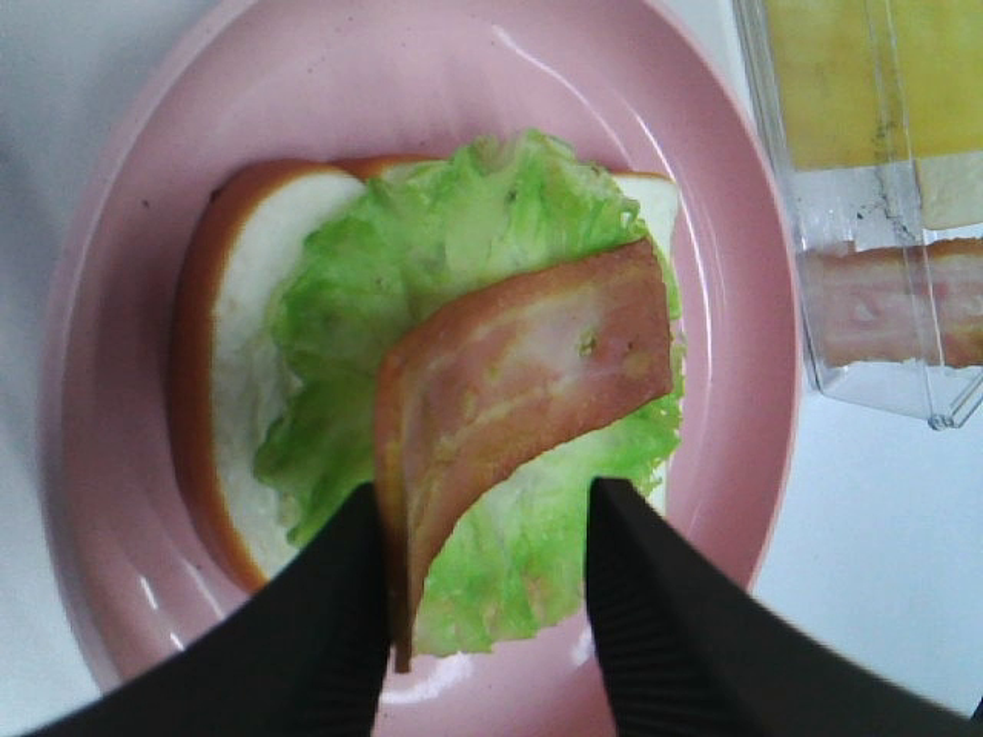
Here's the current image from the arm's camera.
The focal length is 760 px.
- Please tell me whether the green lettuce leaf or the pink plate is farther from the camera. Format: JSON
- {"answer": "pink plate"}
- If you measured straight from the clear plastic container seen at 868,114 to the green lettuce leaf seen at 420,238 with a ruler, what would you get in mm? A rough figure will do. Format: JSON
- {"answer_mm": 171}
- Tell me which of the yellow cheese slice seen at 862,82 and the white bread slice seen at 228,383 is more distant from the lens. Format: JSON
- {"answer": "yellow cheese slice"}
